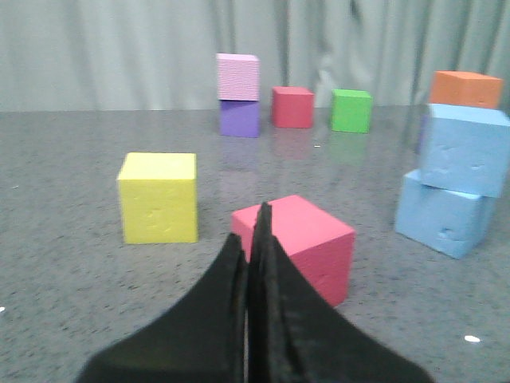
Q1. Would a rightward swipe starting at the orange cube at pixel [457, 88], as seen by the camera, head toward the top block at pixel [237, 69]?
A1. No

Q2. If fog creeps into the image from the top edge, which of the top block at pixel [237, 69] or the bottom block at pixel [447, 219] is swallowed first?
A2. The top block

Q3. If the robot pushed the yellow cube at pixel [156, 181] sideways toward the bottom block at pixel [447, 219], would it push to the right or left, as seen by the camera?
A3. Right

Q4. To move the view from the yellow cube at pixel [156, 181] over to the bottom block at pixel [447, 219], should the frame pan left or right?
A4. Right

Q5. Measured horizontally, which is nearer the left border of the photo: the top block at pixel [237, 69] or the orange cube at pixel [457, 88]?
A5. The top block

